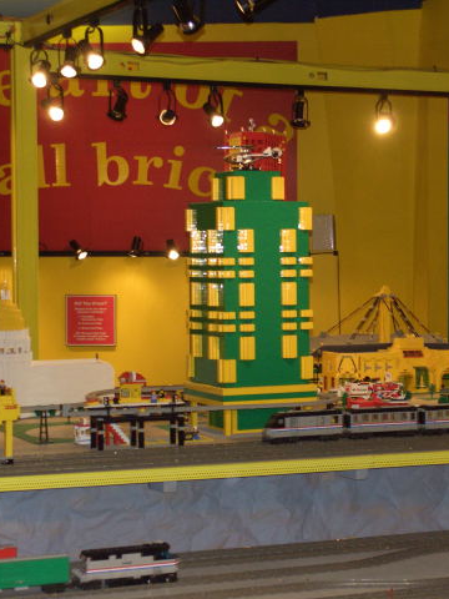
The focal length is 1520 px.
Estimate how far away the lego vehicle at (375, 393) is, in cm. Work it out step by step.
Edges: (340, 398), (407, 393)
True size ≈ 23.4 cm
Apparent size = √((407 − 340)² + (398 − 393)²) = 67 px
Distance = focal length × true size / apparent size = 1520 × 23.4 / 67 = 530.9 cm
